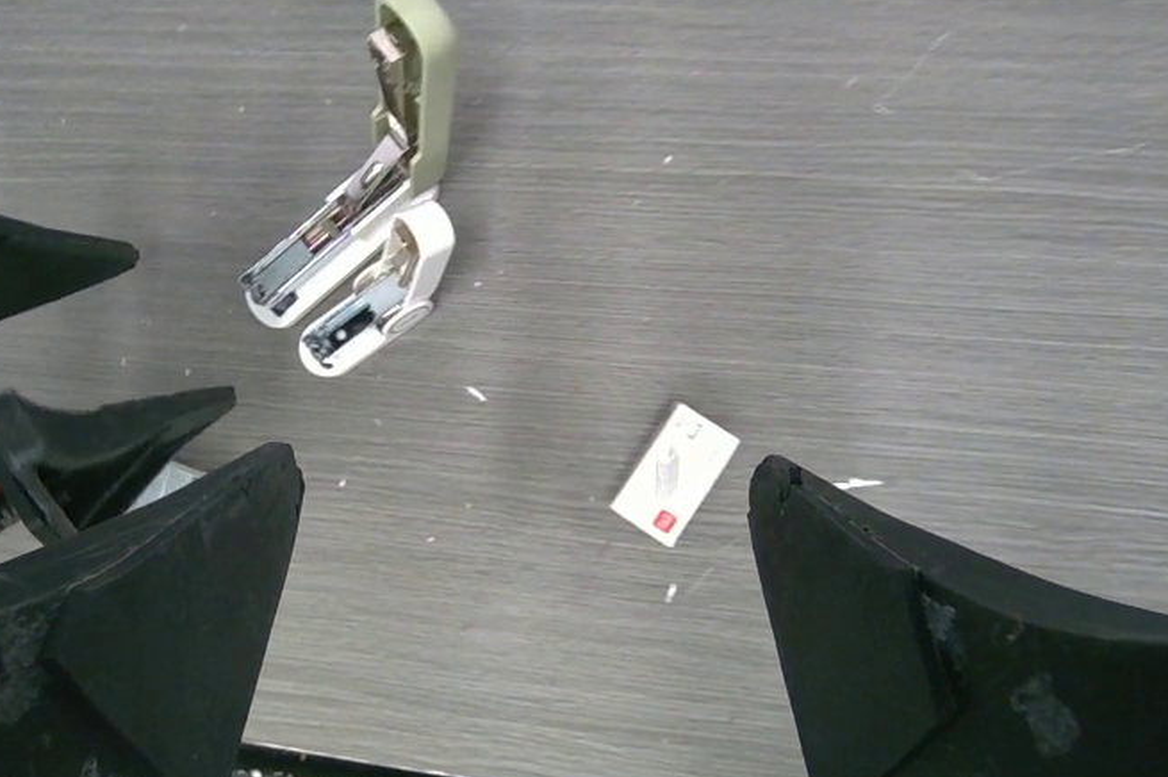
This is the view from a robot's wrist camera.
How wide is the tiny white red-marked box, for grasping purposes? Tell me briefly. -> 0.032 meters wide.
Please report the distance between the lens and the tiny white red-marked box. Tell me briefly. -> Roughly 0.323 meters.
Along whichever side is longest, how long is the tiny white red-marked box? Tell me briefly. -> close to 0.053 meters
